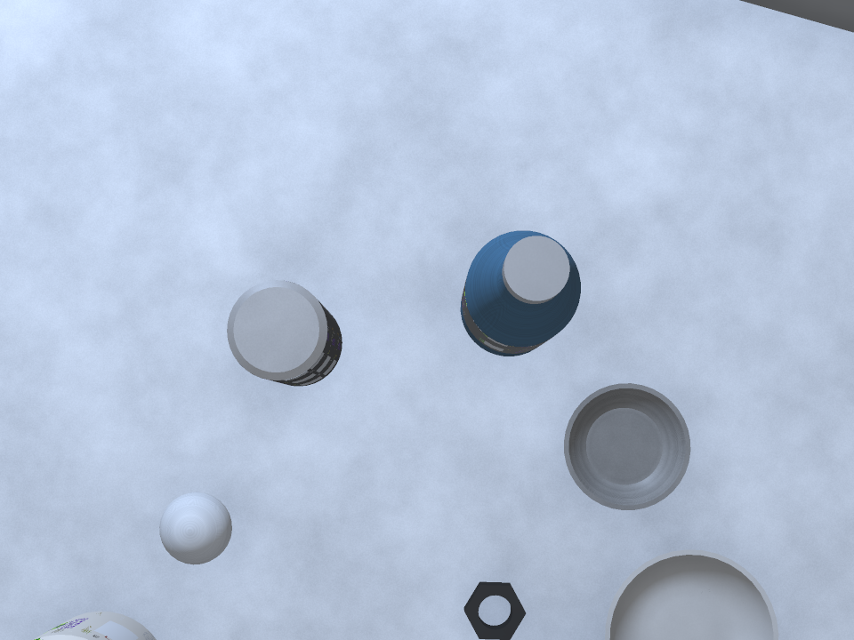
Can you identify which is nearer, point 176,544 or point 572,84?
point 176,544

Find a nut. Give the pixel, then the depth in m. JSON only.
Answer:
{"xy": [503, 628], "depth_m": 0.849}

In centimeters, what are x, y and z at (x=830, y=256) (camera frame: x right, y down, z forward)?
(25.0, -3.9, 88.2)

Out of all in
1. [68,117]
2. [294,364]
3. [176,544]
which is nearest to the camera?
[294,364]

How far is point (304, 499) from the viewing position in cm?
87.2

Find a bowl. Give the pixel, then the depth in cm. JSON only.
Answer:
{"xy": [627, 446], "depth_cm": 87.0}

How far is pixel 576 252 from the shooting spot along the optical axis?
88.2cm

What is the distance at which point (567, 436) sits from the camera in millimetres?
858

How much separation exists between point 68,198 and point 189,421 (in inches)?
6.24

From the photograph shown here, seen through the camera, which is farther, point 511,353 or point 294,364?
point 511,353

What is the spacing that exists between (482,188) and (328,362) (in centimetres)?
15.7

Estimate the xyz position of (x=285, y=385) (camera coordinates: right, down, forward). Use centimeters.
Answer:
(-8.7, 4.0, 87.7)

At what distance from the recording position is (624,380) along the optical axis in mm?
877

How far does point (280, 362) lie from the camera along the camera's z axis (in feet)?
2.440

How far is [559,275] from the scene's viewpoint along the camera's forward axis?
649 mm

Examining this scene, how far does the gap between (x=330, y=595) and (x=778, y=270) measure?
1.118 ft

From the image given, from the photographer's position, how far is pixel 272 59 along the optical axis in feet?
2.924

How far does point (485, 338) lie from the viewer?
0.787 metres

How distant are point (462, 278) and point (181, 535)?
23.0 centimetres
